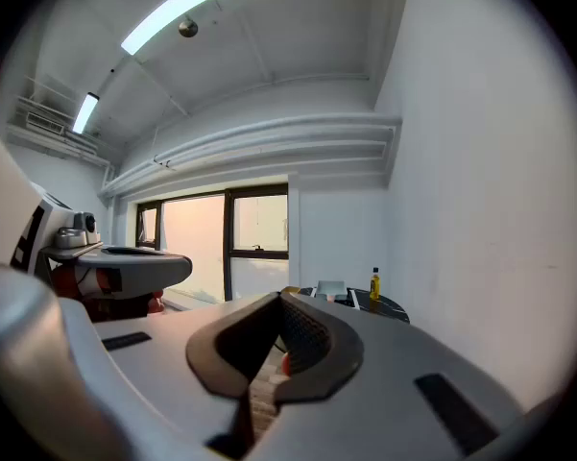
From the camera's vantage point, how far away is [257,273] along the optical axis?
74.06 inches

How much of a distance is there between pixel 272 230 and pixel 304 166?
87.2 centimetres

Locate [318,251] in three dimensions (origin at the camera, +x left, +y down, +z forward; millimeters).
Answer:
(-299, 209, 1445)

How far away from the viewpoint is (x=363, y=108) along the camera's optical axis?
4.233 ft

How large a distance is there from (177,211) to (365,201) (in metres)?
2.900

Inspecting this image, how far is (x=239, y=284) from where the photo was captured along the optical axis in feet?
6.336

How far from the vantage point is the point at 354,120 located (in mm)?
912

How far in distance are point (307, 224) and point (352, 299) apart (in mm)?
889

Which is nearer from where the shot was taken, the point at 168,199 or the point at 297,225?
the point at 297,225

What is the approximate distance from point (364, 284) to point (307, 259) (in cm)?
63.1

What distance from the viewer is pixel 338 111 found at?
1349mm

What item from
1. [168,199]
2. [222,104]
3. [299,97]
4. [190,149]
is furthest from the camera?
[168,199]

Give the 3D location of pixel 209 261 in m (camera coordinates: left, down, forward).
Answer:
(1.188, 0.483, 2.022)

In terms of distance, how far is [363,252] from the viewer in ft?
4.436

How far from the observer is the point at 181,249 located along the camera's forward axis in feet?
7.069

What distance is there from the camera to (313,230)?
1.463 metres

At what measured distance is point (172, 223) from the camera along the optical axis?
7.300 feet

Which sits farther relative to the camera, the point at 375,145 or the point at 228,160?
the point at 228,160

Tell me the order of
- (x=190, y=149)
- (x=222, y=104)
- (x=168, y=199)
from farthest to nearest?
(x=168, y=199) → (x=222, y=104) → (x=190, y=149)

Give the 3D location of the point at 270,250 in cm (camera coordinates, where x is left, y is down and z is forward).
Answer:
(23.2, 25.2, 183.7)

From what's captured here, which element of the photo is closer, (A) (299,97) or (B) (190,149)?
(B) (190,149)

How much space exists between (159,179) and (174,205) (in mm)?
538

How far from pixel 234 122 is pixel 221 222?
1.395 m
